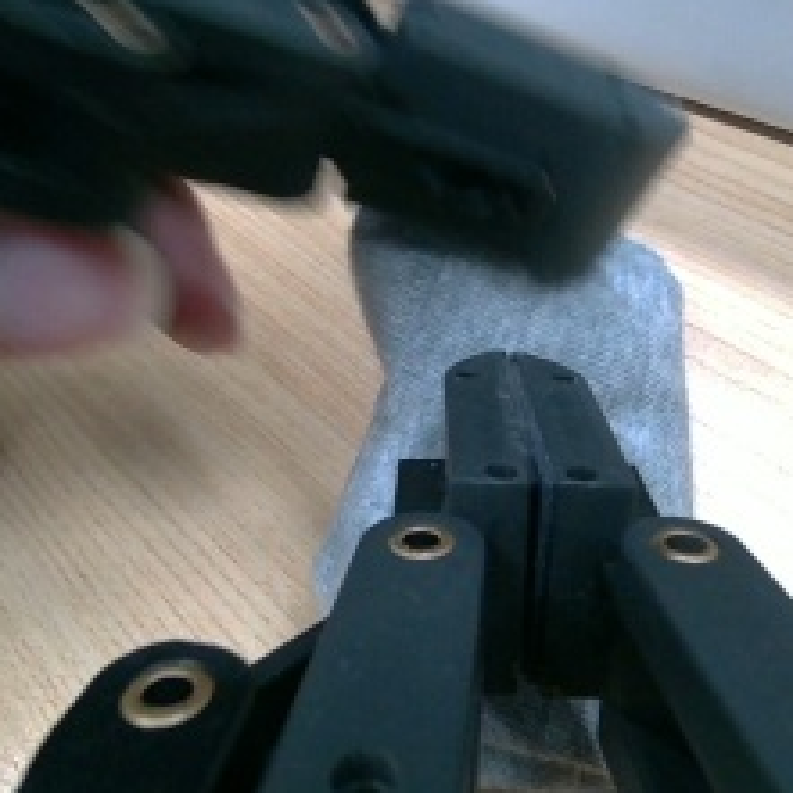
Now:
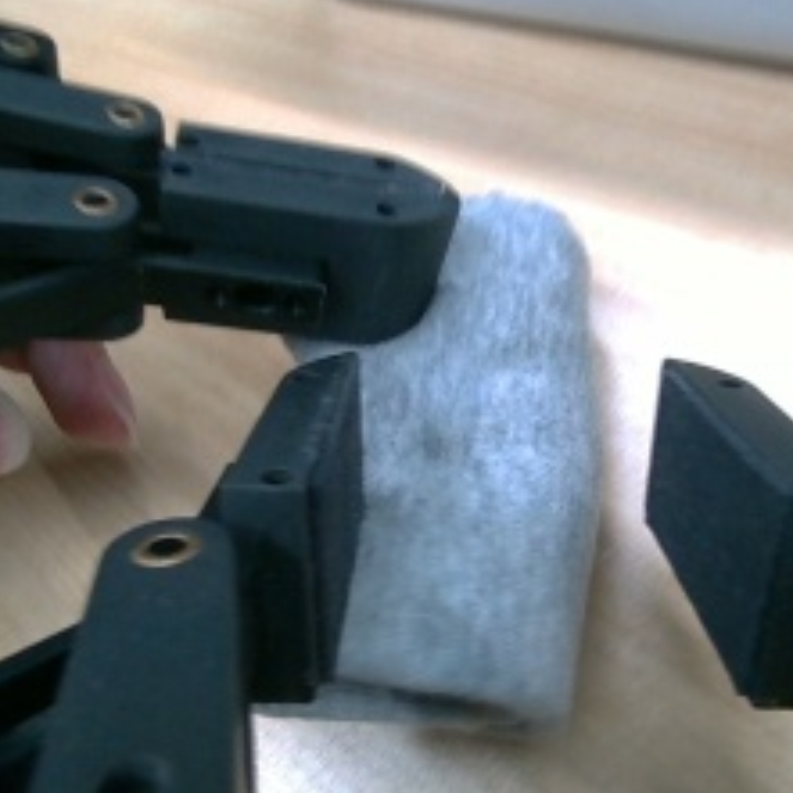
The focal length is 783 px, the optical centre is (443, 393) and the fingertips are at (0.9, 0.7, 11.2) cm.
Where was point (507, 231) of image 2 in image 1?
[623, 271]
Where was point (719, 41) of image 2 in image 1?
out of view
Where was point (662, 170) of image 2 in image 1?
[740, 240]
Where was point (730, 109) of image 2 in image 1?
out of view
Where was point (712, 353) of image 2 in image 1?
[791, 433]
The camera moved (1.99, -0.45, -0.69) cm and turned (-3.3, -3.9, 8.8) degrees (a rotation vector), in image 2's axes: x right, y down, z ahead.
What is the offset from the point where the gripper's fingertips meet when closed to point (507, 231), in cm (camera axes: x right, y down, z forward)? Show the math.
In image 1: (623, 271)
Lens distortion: small
Corrected for the turn = (623, 271) rotated by (3.3, 3.9, -8.8) degrees = (657, 191)
Disparity in x = 657 - 507 = 150 px
Pixels from centre = 657 - 443 = 214 px
Depth = (focal length * move right - pixels from centre * move ahead) / disparity = (783 * 1.99 - 214 * (-0.69)) / 150 = (1558.17 - (-147.66)) / 150 = 1705.83 / 150 = 11.4 cm
Right of the camera = (x - centre x) * depth / focal length = (507 - 443) * 11.4 / 783 = 0.9 cm
Down from the camera = (y - centre y) * depth / focal length = (231 - 393) * 11.4 / 783 = -2.4 cm
From the fingertips = (right, down, depth) - fingertips = (0.9, -2.4, 11.4) - (0.9, 0.7, 11.2) = (0.0, -3.1, 0.2) cm
Would the fingertips close on that exact spot? no
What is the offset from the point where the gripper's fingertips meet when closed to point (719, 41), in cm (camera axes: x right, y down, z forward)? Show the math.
In image 1: out of view, so can't triangulate
Estimated depth ≈ 16.6 cm
Right of the camera = (x - centre x) * depth / focal length = (719 - 443) * 16.6 / 783 = 5.9 cm
Down from the camera = (y - centre y) * depth / focal length = (41 - 393) * 16.6 / 783 = -7.5 cm
From the fingertips = (right, down, depth) - fingertips = (5.9, -7.5, 16.6) - (0.9, 0.7, 11.2) = (5.0, -8.2, 5.4) cm
Would the fingertips close on that exact spot? no
